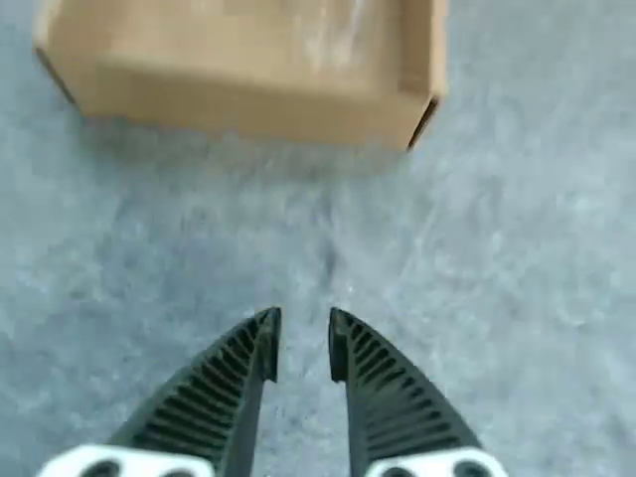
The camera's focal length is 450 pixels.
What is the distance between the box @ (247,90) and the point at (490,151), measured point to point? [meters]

Best guess: 0.115 m.

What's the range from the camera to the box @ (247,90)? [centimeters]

17.2 cm or so.

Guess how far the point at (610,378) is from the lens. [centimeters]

It's roughly 17.6 cm from the lens.

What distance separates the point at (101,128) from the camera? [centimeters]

The camera is 19.7 cm from the point at (101,128).

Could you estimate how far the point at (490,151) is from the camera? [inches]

It's about 8.3 in away.

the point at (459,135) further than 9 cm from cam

yes

